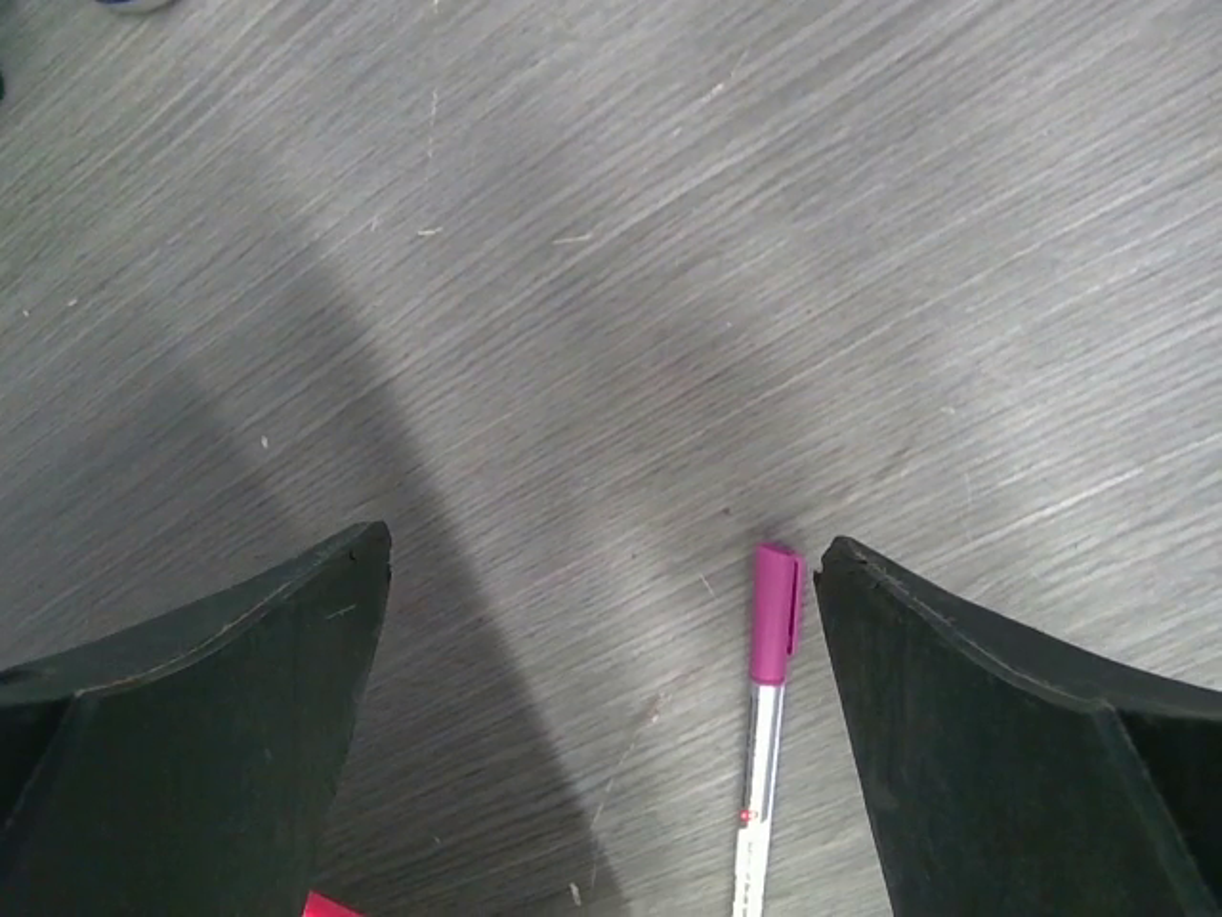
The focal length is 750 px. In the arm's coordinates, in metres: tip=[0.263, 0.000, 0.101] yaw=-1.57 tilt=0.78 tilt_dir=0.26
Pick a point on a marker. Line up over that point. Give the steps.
Marker: pixel (764, 705)
Where the gripper would land: (673, 481)
Offset right in the image ≈ 0.030 m
Offset up in the image ≈ -0.068 m
Image right, in the arm's axes = (cos(yaw), sin(yaw)) = (cos(-1.57), sin(-1.57)) = (0.001, -1.000)
Image up, in the arm's axes = (-sin(yaw), cos(yaw)) = (1.000, 0.001)
Move = offset right · image right + offset up · image up = 0.030 · (0.001, -1.000) + (-0.068) · (1.000, 0.001) = (-0.068, -0.030) m
New position = tip + move = (0.263, 0.000) + (-0.068, -0.030) = (0.195, -0.030) m
Distance to move = √((-0.068)² + (-0.030)²) = 0.074 m
Lined up to begin with (within 0.02 m)? 0.074 ≥ 0.02, so no
